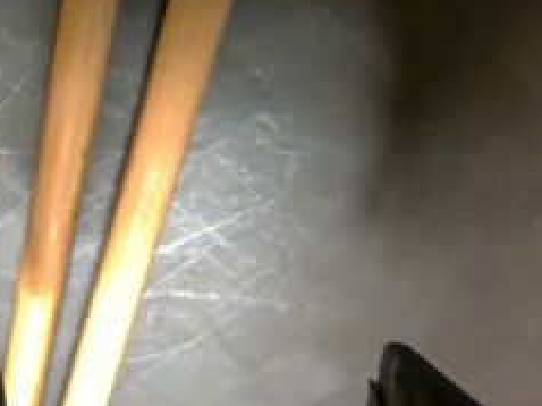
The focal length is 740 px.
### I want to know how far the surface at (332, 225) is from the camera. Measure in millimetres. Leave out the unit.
114

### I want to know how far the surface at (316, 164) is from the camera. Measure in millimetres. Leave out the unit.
107

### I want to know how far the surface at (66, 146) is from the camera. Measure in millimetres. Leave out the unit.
98

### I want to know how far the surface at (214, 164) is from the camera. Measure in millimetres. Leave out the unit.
106

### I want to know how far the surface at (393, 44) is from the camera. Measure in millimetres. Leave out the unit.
99

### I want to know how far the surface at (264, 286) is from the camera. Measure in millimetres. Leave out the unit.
119

